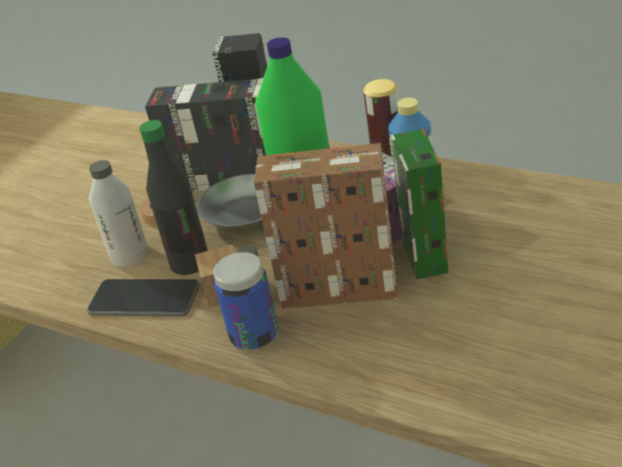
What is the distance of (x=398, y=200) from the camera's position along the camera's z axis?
121.0cm

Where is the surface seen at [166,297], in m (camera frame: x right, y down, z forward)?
(-0.201, 0.088, 1.228)

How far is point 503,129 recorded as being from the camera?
2.62m

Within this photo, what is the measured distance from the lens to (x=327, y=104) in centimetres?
290.5

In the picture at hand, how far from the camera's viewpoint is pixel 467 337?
1092 millimetres

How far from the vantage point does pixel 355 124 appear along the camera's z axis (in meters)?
2.78

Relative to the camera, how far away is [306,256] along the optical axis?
112.9 cm

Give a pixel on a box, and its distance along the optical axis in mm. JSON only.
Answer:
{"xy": [420, 202], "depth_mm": 1120}

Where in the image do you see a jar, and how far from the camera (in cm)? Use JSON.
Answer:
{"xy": [245, 301], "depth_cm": 107.5}

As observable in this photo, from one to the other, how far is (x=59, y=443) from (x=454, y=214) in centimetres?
105.4

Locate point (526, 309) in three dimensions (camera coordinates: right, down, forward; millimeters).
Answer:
(272, 96, 1115)

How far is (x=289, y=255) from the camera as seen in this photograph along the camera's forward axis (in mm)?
1129

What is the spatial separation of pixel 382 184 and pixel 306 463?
85.4cm

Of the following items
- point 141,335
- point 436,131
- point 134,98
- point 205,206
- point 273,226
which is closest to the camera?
point 273,226

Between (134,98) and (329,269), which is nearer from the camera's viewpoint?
(329,269)

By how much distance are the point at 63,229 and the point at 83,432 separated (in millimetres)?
646

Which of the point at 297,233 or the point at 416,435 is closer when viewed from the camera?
the point at 416,435

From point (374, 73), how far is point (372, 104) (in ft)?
5.62

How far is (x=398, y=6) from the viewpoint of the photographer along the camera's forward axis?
3.46 m
